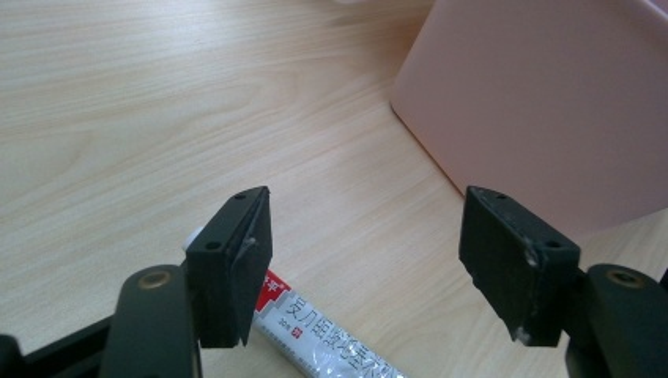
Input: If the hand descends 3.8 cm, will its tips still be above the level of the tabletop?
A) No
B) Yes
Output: B) Yes
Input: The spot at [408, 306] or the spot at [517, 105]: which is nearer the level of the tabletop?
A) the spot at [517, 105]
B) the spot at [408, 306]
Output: B) the spot at [408, 306]
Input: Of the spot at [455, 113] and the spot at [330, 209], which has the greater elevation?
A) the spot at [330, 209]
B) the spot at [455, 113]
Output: B) the spot at [455, 113]
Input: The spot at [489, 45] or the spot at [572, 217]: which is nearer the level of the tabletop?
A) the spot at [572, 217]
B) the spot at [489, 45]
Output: A) the spot at [572, 217]
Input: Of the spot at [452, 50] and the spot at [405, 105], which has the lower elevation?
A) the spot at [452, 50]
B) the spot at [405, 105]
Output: B) the spot at [405, 105]
